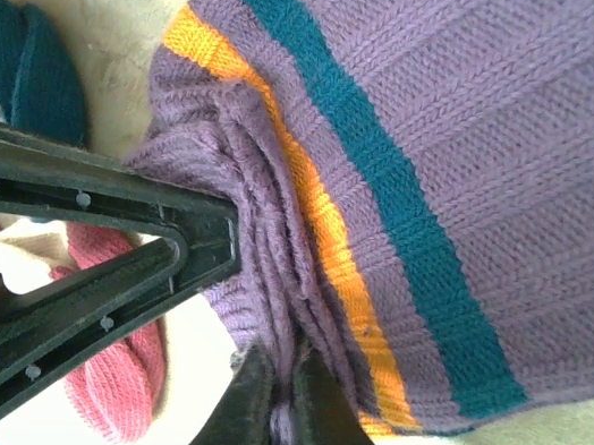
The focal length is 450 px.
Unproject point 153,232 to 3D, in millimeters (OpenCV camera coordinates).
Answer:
(-28, 2, 87)

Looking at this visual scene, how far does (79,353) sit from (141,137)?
0.07 metres

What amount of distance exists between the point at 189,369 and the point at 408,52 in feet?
0.38

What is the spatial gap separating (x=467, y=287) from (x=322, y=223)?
2.8 cm

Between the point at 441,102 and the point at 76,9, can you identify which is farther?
the point at 76,9

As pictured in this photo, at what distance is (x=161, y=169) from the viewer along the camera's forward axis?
0.293 ft

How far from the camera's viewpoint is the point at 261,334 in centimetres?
8.4

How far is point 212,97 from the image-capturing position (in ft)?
0.28

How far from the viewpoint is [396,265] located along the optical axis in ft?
0.26

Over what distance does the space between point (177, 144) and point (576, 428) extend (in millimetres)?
85

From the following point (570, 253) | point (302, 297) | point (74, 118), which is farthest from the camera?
point (74, 118)

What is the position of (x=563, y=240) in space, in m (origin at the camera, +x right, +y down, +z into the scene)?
(0.038, 0.003, 0.064)

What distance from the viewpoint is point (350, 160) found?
7.8cm

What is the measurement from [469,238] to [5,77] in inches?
5.31

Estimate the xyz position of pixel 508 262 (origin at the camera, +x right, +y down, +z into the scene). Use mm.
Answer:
(32, 6, 68)

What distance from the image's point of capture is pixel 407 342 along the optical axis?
8.0cm

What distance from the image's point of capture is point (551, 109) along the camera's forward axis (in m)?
0.06

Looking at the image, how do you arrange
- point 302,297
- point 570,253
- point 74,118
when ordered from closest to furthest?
point 570,253
point 302,297
point 74,118

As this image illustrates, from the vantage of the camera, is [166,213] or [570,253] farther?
[166,213]

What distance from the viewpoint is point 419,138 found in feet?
0.23

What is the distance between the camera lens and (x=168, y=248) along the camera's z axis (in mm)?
93

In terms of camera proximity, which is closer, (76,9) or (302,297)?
(302,297)

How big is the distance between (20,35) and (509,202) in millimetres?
143
